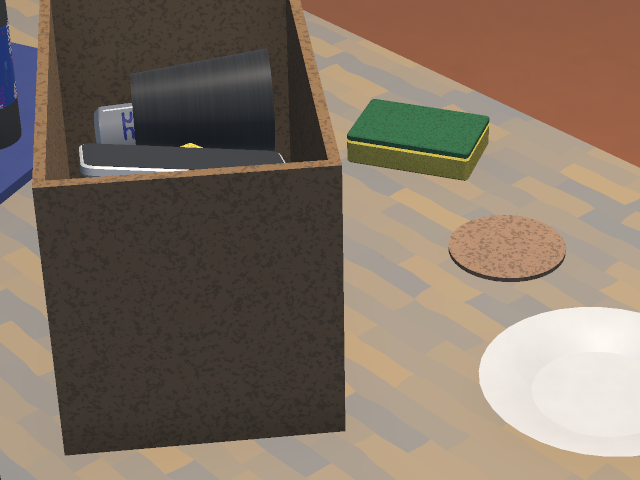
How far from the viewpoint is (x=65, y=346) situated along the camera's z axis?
120.5 cm

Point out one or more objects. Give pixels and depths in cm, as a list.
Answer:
- coaster (507, 248): 146.5 cm
- phone (164, 159): 124.5 cm

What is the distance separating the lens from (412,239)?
1487mm

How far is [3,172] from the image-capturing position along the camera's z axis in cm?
157.3

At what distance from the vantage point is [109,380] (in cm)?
122.5

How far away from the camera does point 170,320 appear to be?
3.950ft

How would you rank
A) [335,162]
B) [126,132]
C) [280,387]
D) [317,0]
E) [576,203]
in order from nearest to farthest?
[335,162] < [280,387] < [126,132] < [576,203] < [317,0]

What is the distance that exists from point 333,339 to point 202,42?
1.027ft

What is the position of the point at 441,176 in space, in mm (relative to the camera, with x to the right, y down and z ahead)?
(107, -56, 1570)

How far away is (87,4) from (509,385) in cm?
44.2

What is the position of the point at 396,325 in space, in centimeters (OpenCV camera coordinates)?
(6.0, 6.7, 138.2)

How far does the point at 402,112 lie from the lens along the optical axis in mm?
1614

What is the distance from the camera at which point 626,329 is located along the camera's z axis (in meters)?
1.350

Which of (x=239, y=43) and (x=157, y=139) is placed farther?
(x=239, y=43)

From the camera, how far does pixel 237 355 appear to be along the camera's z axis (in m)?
1.226

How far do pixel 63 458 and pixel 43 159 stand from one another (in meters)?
0.224

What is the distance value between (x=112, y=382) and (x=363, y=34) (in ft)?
7.260

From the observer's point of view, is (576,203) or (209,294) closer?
(209,294)
